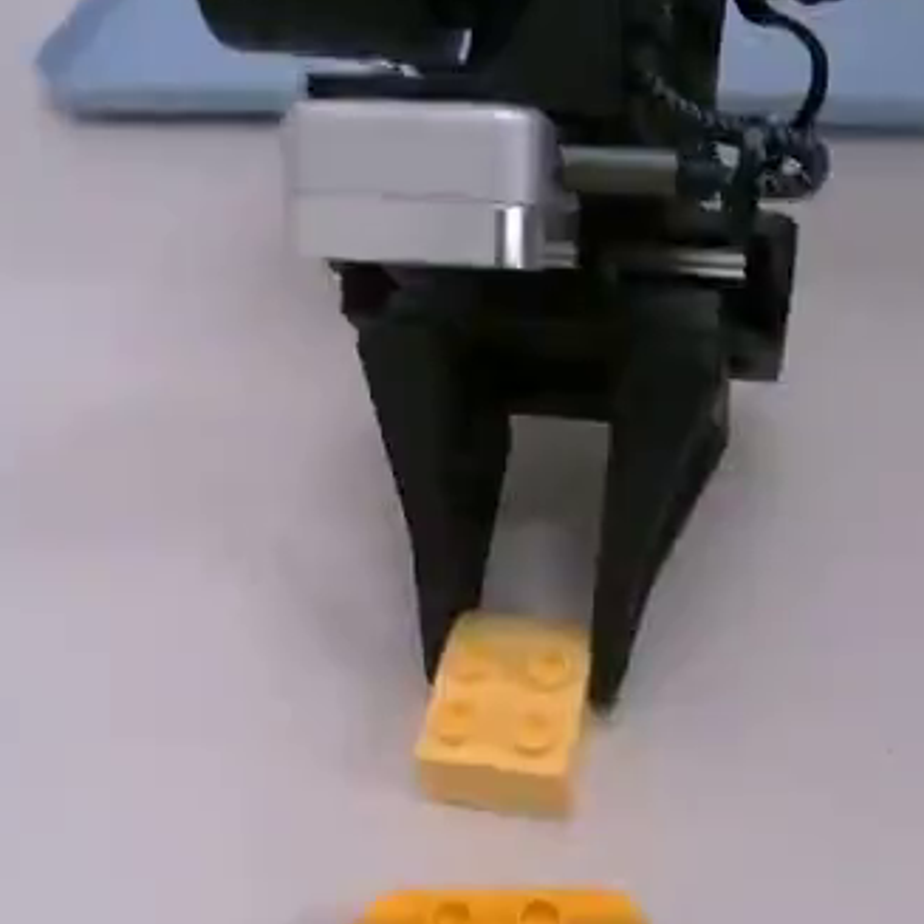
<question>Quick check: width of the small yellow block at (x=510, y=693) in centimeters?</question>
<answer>3.2 centimeters</answer>
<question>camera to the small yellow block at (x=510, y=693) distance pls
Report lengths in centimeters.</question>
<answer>23.4 centimeters</answer>
